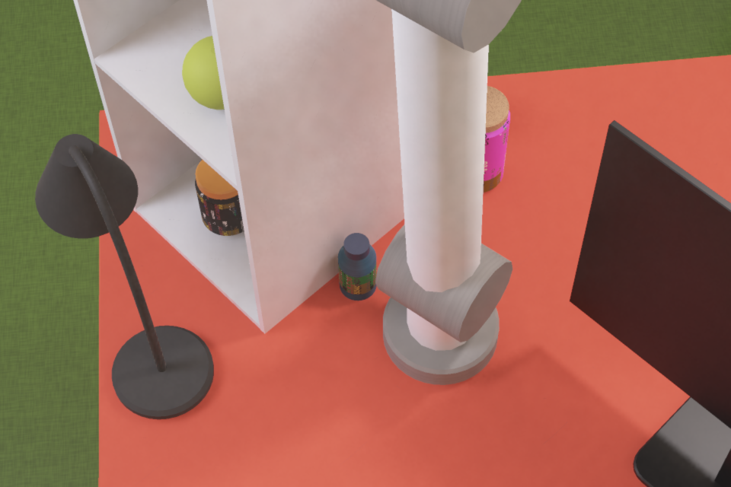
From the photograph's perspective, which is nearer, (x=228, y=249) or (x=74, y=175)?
(x=74, y=175)

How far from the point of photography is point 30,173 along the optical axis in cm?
271.7

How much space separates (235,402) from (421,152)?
487 mm

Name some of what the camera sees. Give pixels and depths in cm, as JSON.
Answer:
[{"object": "bottle", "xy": [357, 268], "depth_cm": 160.9}]

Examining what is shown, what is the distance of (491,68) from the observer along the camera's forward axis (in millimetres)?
2844

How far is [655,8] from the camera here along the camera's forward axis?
2.92m

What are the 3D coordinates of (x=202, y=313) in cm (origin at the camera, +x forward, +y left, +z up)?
(166.1, 19.5, -8.5)

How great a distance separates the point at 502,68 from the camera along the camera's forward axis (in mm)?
2842

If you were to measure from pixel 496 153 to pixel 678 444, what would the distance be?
15.99 inches

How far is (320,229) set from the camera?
1577mm

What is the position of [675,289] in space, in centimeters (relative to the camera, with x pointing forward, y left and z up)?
(138.7, -31.1, -4.6)

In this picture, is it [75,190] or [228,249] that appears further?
[228,249]

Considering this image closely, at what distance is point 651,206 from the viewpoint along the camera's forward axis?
1.32 meters

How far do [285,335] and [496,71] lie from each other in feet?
4.37

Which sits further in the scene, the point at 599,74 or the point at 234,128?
the point at 599,74

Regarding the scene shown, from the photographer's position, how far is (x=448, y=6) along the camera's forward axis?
3.339 feet

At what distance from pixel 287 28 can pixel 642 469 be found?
64.8 centimetres

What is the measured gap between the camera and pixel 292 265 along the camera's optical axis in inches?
62.29
